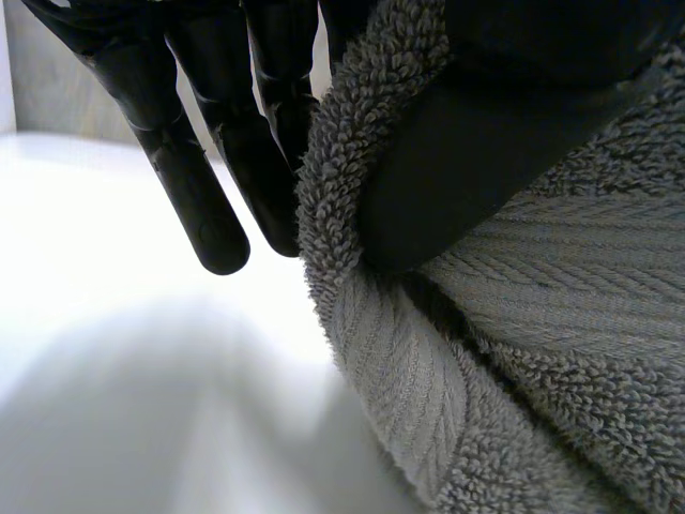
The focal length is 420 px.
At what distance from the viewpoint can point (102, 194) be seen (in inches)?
16.15

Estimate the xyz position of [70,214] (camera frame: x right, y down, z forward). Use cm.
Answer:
(-23.6, -4.0, 35.9)

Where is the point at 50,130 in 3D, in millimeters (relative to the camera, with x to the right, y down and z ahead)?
(-416, -185, 591)

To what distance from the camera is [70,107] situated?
1.925ft

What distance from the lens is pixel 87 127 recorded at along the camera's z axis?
599 millimetres

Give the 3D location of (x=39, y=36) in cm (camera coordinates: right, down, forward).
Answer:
(-40.0, -29.4, 54.8)

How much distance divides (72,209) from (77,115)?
30.9 cm

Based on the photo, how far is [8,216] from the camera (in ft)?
1.09

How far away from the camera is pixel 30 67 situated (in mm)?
560

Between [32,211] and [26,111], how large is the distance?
13.14 inches

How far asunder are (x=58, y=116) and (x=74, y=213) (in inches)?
12.85

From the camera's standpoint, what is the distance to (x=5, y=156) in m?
0.45

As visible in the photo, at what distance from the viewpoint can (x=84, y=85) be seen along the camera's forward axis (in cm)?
57.7

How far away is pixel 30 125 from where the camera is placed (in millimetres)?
584

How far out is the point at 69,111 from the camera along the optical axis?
0.59 meters
